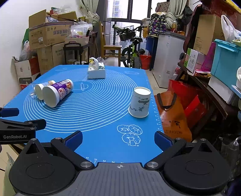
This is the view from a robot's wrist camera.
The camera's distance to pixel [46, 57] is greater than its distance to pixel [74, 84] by 336 mm.
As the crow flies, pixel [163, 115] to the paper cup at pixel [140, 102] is 441 mm.
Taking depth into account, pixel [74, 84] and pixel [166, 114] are 579 mm apart.
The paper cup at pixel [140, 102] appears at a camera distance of 318 mm.
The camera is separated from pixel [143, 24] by 2206 mm.
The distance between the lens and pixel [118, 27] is 1262 mm.
